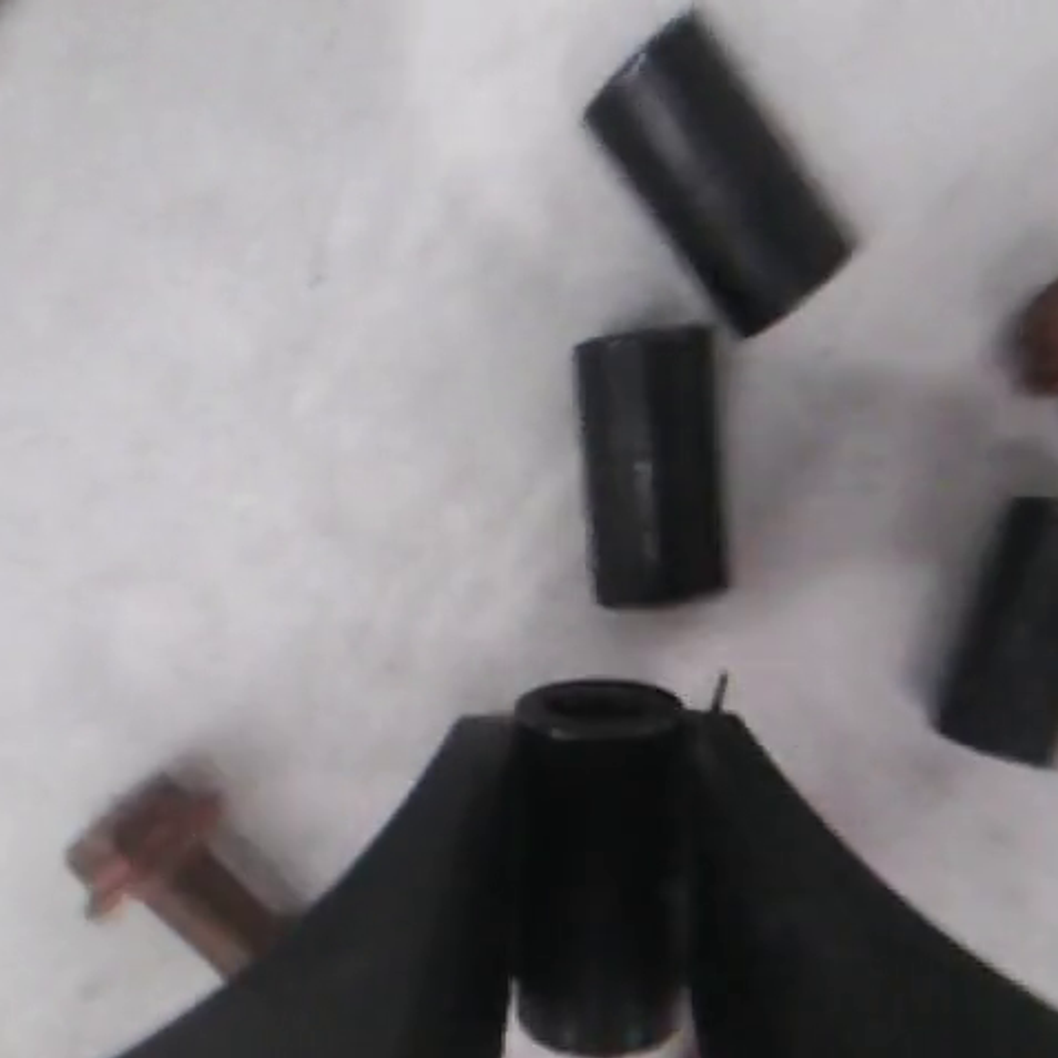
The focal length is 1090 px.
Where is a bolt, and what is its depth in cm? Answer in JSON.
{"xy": [149, 855], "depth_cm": 14.5}
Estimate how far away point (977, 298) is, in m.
0.17
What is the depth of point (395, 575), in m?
0.16
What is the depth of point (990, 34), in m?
0.16
